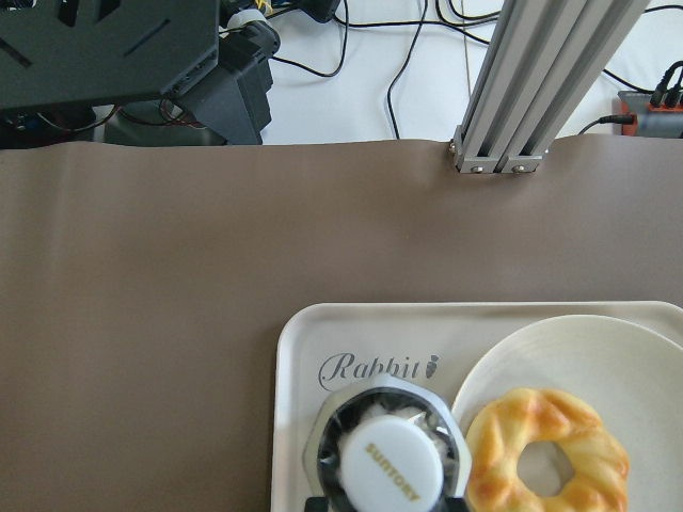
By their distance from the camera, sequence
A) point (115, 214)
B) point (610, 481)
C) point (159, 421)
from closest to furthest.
point (610, 481), point (159, 421), point (115, 214)

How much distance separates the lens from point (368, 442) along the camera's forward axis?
0.17 meters

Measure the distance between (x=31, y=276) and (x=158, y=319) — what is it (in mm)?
114

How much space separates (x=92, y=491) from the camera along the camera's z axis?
34.6 cm

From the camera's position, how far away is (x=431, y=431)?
0.19m

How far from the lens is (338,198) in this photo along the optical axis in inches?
15.99

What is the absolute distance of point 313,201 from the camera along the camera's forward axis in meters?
0.41

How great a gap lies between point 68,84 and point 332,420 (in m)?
0.40

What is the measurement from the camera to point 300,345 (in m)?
0.37

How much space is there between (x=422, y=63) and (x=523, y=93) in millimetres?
298

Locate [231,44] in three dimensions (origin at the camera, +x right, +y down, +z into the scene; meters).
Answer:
(-0.104, -0.196, 0.459)

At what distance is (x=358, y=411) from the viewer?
188 millimetres

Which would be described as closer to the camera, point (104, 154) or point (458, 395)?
point (458, 395)

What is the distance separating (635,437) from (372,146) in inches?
11.45

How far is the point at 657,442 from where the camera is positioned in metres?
0.34

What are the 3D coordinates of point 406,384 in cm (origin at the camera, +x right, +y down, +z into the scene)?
(2.5, 5.2, 19.8)

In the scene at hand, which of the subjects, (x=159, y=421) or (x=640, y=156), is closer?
(x=159, y=421)

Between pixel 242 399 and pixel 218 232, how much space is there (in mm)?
134

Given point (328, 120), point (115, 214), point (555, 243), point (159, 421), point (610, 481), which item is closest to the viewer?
point (610, 481)

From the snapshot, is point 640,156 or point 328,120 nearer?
point 640,156

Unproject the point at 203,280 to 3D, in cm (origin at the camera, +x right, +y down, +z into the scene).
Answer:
(-11.0, 2.0, 39.0)

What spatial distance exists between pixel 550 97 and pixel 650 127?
264 millimetres

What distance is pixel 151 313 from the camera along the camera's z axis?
38.4cm
